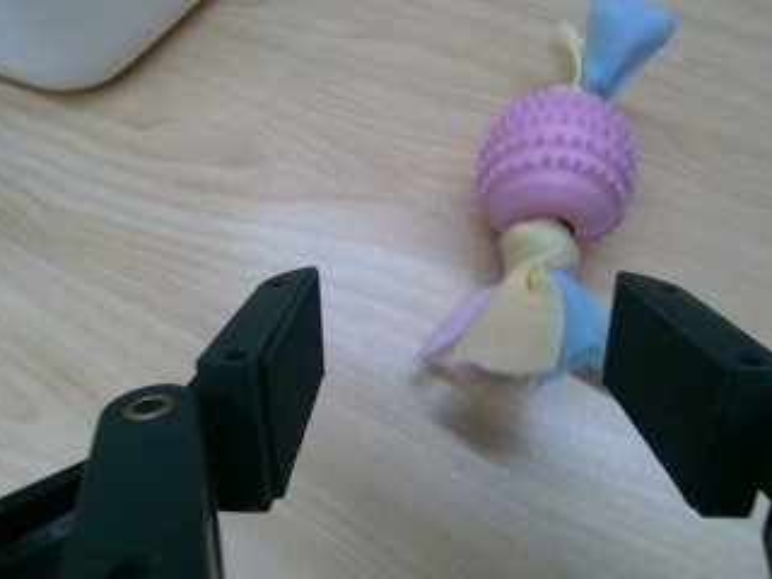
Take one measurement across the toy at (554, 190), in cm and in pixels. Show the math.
Actual span: about 5.2 cm
Edge pixels: (479, 168), (624, 211)
Span in the image = sqrt((624 - 479)^2 + (211 - 168)^2) = 151 px
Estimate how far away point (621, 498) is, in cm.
16.4
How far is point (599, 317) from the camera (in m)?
0.151
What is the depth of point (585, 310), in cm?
15.0
